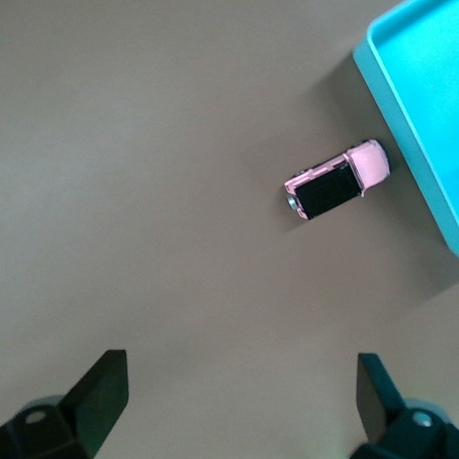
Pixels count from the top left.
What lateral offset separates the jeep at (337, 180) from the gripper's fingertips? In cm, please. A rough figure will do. 9 right
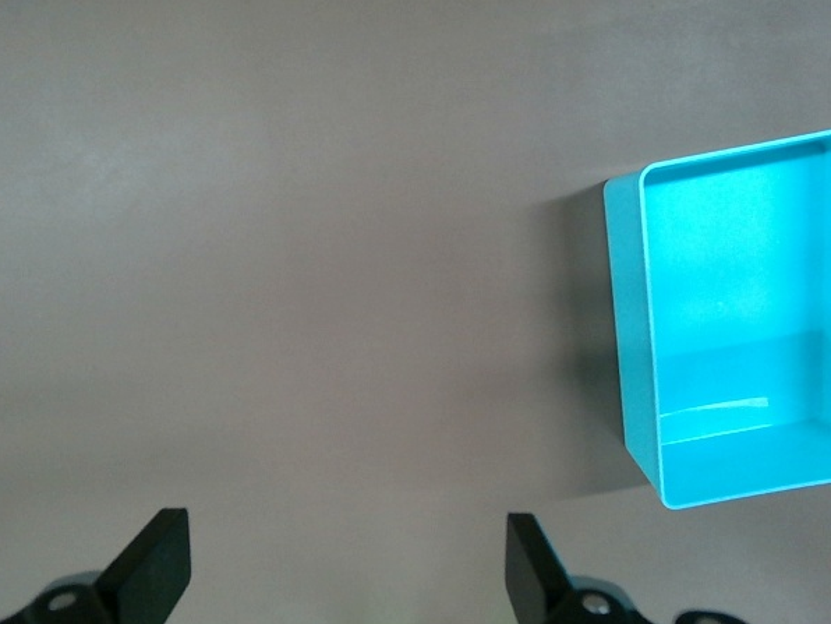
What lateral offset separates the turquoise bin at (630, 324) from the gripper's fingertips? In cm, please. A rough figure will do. 25 right
